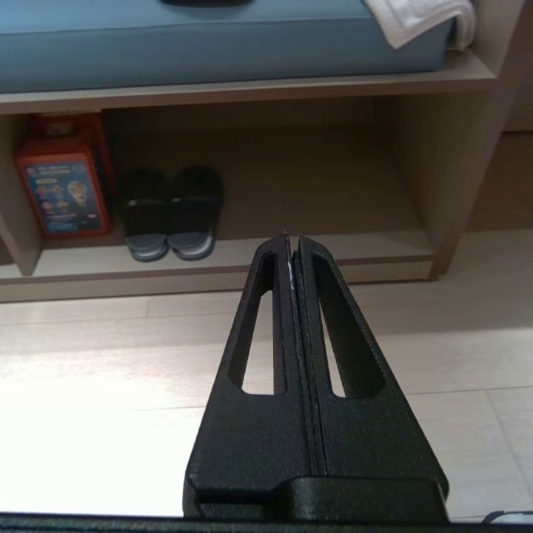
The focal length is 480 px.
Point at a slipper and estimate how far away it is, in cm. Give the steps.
Position in the image: (200, 189)
Opposite edges: (169, 208), (218, 217)
Size in pixels = √((218 - 169)² + (217 - 208)²) = 50 px
Actual size ≈ 10.2 cm
Depth = focal length × actual size / size in pixels = 480 × 10.2 / 50 = 97.9 cm
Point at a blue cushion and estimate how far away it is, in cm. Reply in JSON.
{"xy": [12, 45], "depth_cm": 63.9}
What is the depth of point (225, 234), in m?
0.992
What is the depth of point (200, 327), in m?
0.924
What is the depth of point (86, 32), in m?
0.636
